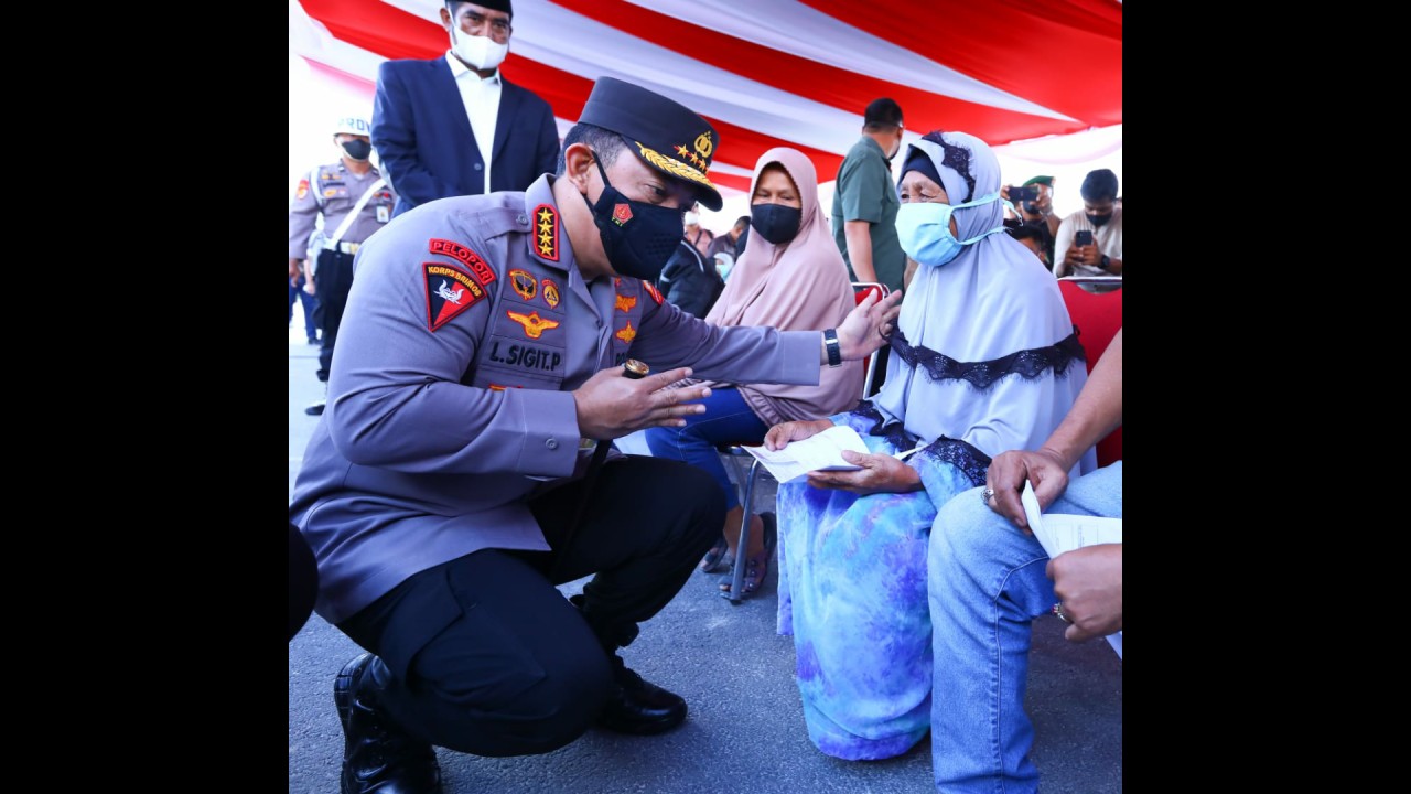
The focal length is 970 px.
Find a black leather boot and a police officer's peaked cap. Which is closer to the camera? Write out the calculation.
Black leather boot: at (631, 687), depth ≈ 171.3 cm
Police officer's peaked cap: at (656, 131), depth ≈ 155.7 cm
Depths: 155.7 < 171.3
Closer to the camera: police officer's peaked cap
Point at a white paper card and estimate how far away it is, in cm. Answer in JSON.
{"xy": [1069, 534], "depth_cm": 129.0}
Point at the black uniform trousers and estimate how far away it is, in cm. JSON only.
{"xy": [525, 628], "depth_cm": 135.6}
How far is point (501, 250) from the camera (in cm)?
147.7
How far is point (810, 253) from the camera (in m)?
2.512
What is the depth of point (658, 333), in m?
1.886
